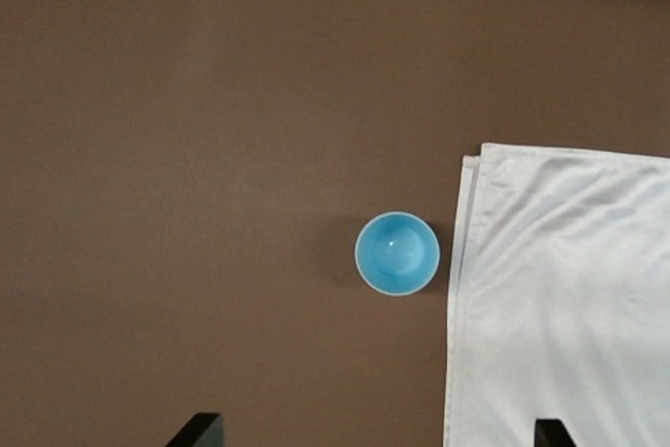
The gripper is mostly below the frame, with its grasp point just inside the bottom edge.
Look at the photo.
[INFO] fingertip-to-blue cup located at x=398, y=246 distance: 40 cm.
